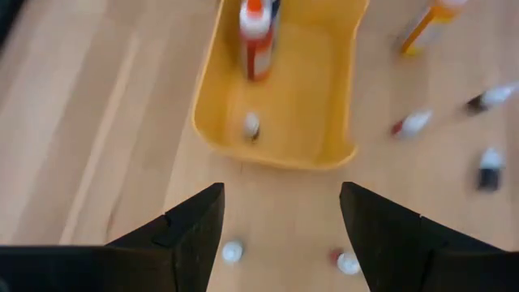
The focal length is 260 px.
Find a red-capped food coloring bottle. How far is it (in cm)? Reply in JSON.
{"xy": [256, 35], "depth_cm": 23.4}
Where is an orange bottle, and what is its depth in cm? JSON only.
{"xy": [433, 17], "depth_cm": 27.3}
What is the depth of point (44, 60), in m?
0.315
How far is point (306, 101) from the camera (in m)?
0.309
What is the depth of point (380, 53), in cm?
33.2
